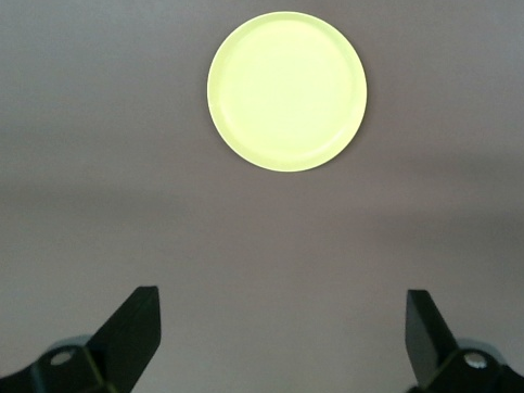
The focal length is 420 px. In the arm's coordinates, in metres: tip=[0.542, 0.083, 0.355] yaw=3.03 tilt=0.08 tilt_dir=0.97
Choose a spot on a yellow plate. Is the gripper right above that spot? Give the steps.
Yellow plate: at (286, 91)
Going straight down, the gripper lands at: (313, 143)
Offset right in the picture: about -0.032 m
Offset up in the picture: about 0.062 m
Picture right, in the arm's axes = (cos(yaw), sin(yaw)) = (cos(3.03), sin(3.03)) = (-0.994, 0.111)
Picture up, in the arm's axes = (-sin(yaw), cos(yaw)) = (-0.111, -0.994)
Move = offset right * picture right + offset up * picture up = -0.032 * (-0.994, 0.111) + 0.062 * (-0.111, -0.994) = (0.025, -0.065) m
Target = tip + move = (0.542, 0.083) + (0.025, -0.065) = (0.567, 0.018) m
Length of the move = sqrt(0.025^2 + (-0.065)^2) = 0.070 m
Lined up (within 0.02 m)? 0.070 >= 0.02, so no
